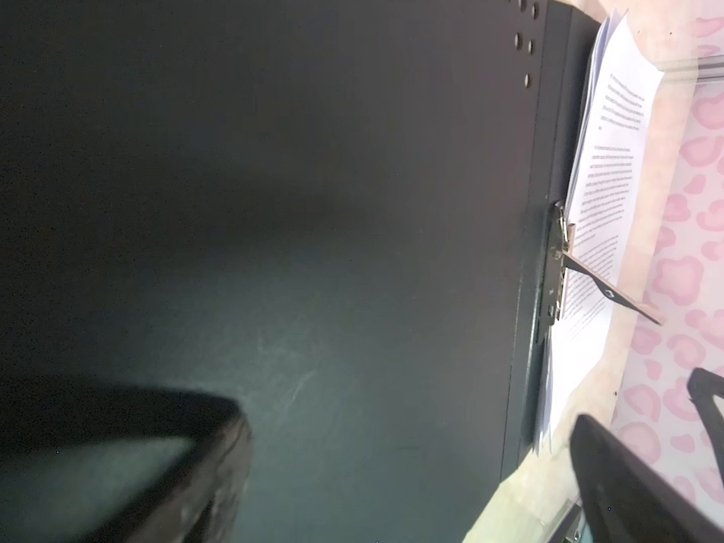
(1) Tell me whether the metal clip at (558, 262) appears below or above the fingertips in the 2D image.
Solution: above
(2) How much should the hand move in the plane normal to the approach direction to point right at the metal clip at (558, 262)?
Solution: right 0.107 m / down 0.029 m
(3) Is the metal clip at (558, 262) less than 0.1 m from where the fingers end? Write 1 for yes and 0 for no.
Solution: 0
